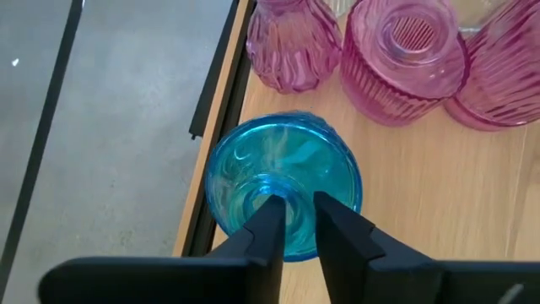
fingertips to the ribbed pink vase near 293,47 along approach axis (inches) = 2.5
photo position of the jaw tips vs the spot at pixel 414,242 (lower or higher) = higher
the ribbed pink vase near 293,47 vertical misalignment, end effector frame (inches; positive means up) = 2.3
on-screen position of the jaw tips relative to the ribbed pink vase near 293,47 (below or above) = below
